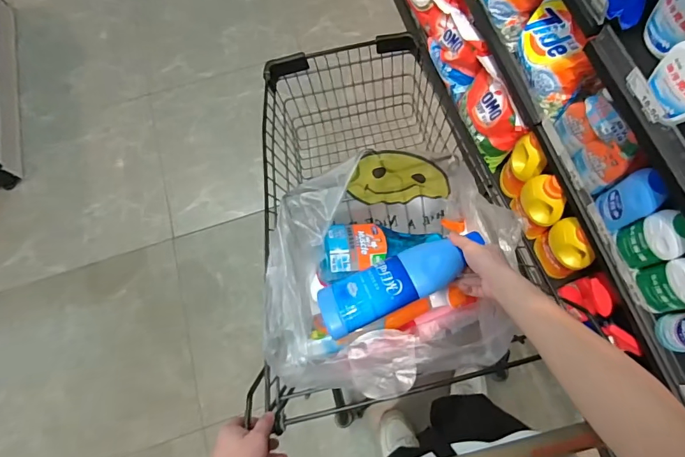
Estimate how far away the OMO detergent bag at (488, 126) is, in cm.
127.8
